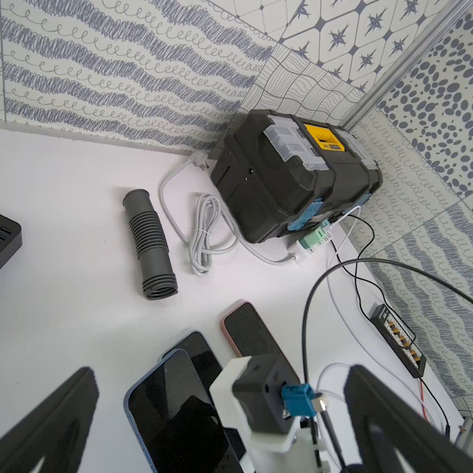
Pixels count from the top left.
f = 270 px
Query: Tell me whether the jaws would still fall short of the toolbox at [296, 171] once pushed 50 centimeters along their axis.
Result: No.
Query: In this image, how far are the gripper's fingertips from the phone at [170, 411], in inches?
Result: 10.5 inches.
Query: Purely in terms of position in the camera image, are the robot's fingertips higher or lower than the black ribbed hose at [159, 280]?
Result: Lower.
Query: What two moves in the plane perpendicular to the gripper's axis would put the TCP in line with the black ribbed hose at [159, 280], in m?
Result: Left: 0.084 meters, down: 0.130 meters.
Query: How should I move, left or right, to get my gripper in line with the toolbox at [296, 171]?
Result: Right.
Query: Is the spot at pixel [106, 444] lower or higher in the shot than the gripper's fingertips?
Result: Lower.
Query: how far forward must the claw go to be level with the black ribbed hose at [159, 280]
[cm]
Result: 23.1 centimeters.
